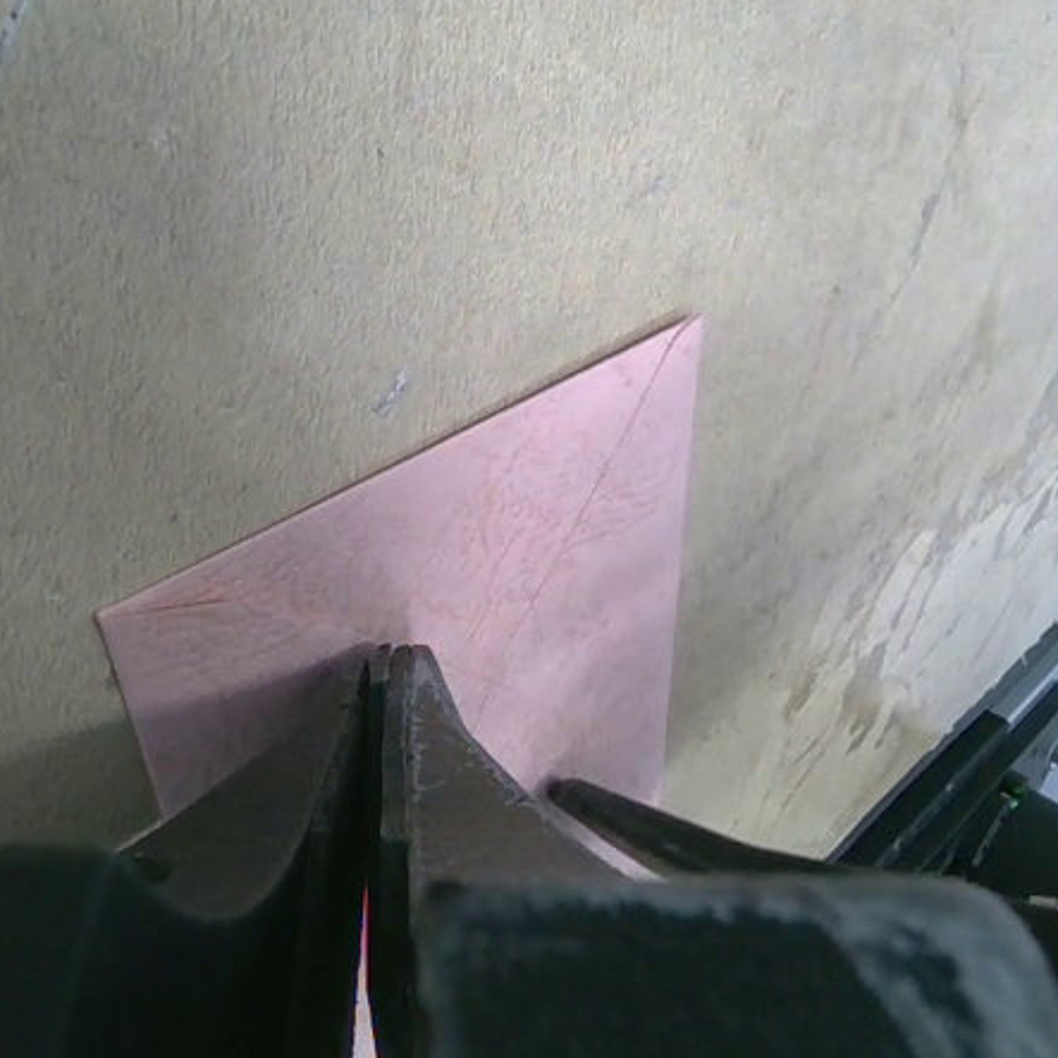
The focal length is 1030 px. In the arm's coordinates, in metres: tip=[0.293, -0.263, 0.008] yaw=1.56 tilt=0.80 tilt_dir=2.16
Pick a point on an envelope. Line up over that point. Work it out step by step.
Envelope: at (490, 555)
Going straight down, the gripper lands at: (368, 649)
Gap right in the picture ≈ 0.024 m
Gap up in the picture ≈ 0.008 m
Picture right, in the arm's axes = (cos(yaw), sin(yaw)) = (cos(1.56), sin(1.56)) = (0.011, 1.000)
Picture up, in the arm's axes = (-sin(yaw), cos(yaw)) = (-1.000, 0.011)
Move = gap right * picture right + gap up * picture up = 0.024 * (0.011, 1.000) + 0.008 * (-1.000, 0.011) = (-0.008, 0.024) m
New position = tip + move = (0.293, -0.263) + (-0.008, 0.024) = (0.285, -0.239) m
Length of the move = sqrt((-0.008)^2 + 0.024^2) = 0.025 m
Already lined up (within 0.02 m)? 0.025 >= 0.02, so no
